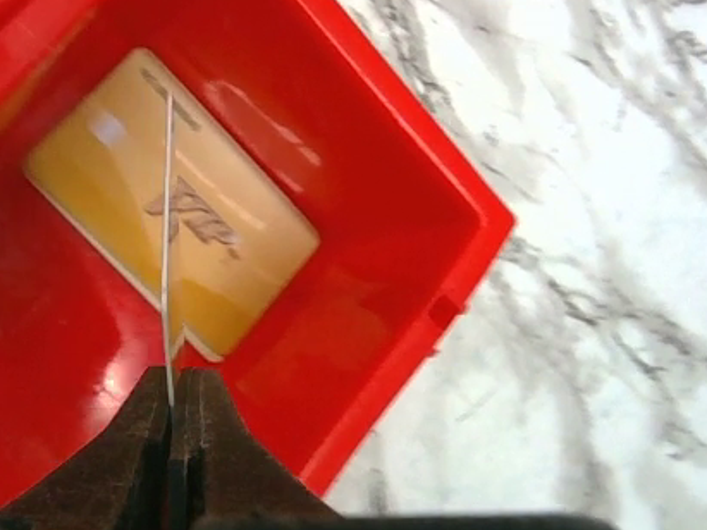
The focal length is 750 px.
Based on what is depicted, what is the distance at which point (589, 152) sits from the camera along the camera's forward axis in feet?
1.083

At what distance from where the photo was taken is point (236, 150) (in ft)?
0.779

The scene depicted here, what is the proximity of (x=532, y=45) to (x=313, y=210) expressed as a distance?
0.430ft

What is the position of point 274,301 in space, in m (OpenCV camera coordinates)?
(-0.026, 0.012, 0.242)

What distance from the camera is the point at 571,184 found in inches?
12.75

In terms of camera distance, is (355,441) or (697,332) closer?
(355,441)

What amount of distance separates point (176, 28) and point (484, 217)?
3.88 inches

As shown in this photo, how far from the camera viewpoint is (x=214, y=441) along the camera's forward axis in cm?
9.8

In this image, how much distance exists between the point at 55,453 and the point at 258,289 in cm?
8.1

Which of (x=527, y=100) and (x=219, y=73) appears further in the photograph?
(x=527, y=100)

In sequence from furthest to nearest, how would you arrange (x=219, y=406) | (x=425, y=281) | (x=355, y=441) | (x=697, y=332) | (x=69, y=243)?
(x=697, y=332) > (x=69, y=243) > (x=425, y=281) > (x=355, y=441) > (x=219, y=406)

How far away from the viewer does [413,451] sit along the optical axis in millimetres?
277

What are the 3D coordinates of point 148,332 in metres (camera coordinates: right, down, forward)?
(-0.063, 0.021, 0.224)

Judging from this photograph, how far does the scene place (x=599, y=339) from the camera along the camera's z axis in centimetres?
32.8

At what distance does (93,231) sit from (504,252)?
16.2 centimetres

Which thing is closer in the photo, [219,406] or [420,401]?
[219,406]

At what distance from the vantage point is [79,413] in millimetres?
212

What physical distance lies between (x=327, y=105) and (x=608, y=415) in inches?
7.93

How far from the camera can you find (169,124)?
0.226m

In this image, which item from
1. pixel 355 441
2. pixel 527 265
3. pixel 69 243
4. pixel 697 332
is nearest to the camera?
pixel 355 441

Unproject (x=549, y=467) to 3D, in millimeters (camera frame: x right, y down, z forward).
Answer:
(76, 80, 310)

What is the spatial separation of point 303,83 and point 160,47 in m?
0.055

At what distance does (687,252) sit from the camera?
35.8 centimetres
